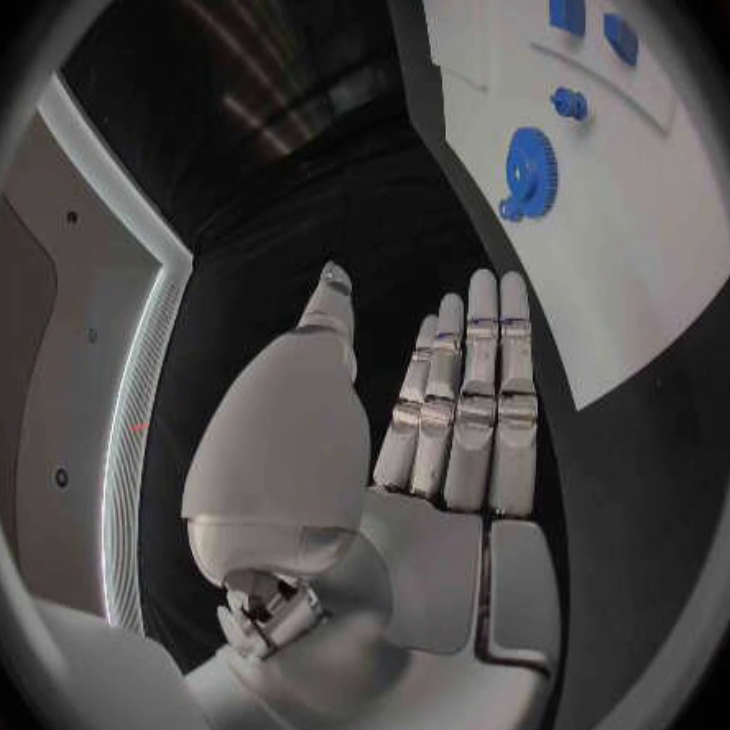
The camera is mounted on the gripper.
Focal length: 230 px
Give an estimate of the distance between point column 281, row 250 and point column 249, row 295. (in centimetres) -> 26.1
Which is farther out, point column 281, row 250 or point column 482, row 160? -> point column 281, row 250
distance point column 308, row 229 and point column 247, row 254
(in centimetres) -> 45.7
